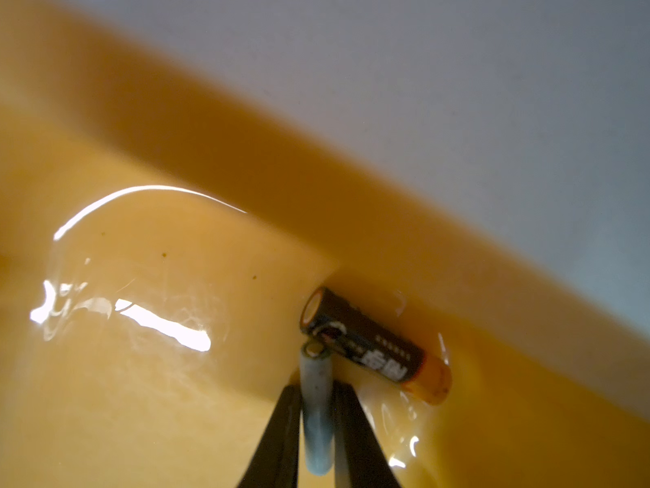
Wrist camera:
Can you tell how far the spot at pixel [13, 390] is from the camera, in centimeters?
8 cm
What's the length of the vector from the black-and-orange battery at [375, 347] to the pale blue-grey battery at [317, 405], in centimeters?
3 cm
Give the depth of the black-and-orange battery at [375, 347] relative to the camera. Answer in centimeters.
8 cm
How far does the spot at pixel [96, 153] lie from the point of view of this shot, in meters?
0.06 m
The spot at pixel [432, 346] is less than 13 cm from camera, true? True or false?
true
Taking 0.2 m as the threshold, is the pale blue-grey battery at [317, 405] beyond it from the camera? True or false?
false
